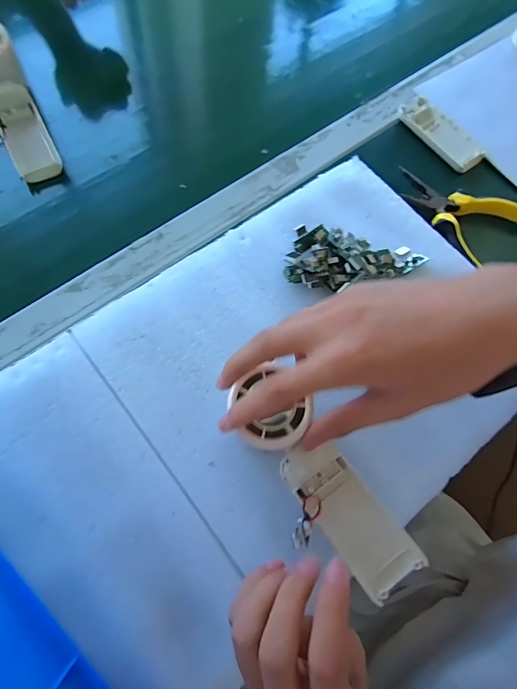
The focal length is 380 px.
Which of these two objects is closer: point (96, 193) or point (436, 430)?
point (436, 430)

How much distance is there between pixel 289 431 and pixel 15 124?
1.373ft

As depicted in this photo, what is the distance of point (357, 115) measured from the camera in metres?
0.472

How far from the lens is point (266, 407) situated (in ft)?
0.701

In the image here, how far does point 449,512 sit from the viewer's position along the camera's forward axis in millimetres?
453

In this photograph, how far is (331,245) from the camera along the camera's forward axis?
0.345m

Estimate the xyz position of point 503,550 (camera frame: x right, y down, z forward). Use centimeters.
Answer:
(22.5, 19.1, 35.7)

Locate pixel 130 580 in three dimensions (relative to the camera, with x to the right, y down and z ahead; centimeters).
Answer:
(-8.6, 15.8, 24.7)

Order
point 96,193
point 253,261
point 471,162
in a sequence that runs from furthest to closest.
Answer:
point 471,162, point 96,193, point 253,261

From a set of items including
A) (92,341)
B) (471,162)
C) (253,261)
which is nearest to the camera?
(92,341)

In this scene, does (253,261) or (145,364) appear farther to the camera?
(253,261)

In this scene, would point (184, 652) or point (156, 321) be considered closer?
point (184, 652)

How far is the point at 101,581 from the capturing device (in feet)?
0.797

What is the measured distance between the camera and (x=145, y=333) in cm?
30.8

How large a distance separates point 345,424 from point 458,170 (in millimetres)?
370

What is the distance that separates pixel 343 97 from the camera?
481 millimetres

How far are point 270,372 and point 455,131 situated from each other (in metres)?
0.396

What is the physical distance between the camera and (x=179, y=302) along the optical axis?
12.64 inches

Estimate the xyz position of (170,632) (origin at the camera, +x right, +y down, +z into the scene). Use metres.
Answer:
(-0.059, 0.191, 0.242)

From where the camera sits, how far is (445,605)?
1.163 feet

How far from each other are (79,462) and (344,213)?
322 mm

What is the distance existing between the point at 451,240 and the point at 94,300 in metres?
0.353

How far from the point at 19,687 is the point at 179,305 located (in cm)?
25.2
